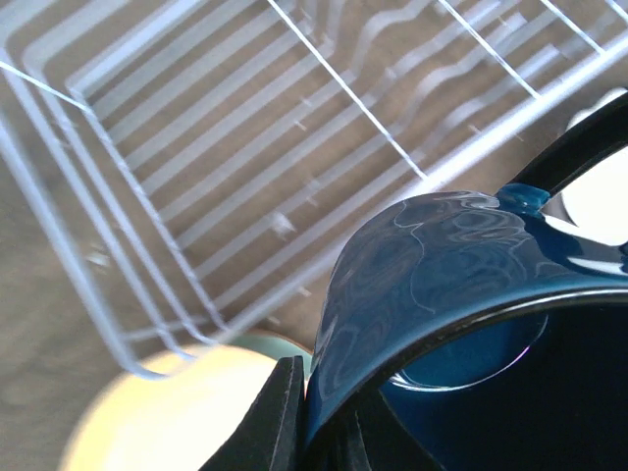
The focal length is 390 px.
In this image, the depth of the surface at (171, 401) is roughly 10.2 in.
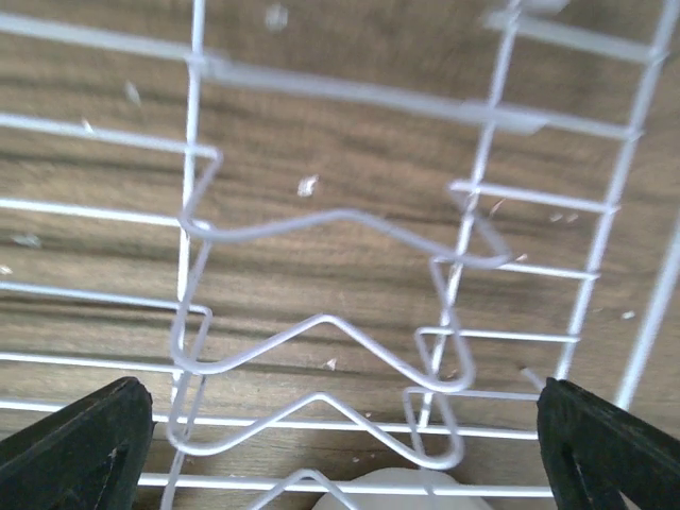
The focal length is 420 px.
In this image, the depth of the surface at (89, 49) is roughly 6.3 in.
